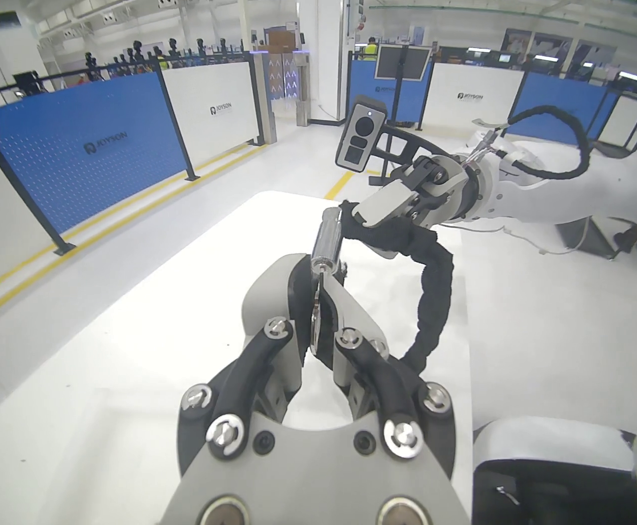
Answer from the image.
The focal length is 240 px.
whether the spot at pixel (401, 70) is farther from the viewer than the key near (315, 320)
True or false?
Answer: true
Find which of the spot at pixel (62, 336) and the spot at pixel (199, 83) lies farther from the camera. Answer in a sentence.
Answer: The spot at pixel (199, 83), it's more distant.
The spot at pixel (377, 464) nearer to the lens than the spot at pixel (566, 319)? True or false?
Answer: true
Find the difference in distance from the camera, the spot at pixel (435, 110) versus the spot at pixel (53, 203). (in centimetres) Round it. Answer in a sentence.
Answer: It's 163 cm farther away.
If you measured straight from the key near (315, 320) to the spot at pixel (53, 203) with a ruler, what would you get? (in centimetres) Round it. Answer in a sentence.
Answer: It comes to 269 cm.
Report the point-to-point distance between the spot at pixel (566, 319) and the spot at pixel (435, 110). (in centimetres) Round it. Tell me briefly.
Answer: Looks like 322 cm.
